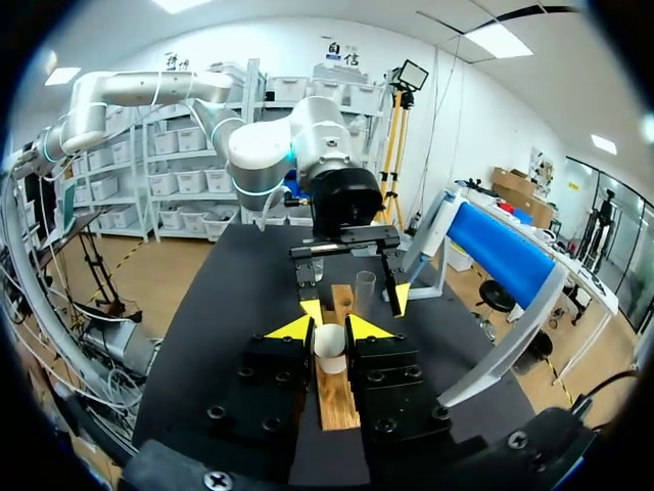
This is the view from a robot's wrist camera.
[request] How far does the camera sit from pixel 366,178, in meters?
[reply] 0.20
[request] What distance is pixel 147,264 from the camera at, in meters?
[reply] 1.54
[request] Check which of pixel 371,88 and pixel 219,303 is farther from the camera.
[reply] pixel 371,88
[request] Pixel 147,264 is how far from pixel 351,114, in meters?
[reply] 2.54
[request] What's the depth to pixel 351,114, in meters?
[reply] 1.92
